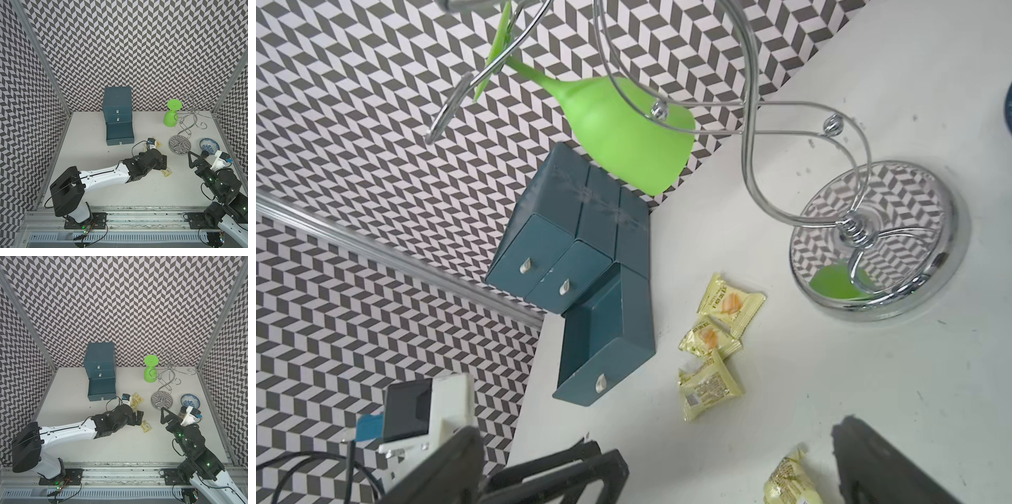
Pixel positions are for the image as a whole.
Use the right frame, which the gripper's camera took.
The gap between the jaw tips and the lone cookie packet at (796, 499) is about 240 millimetres.
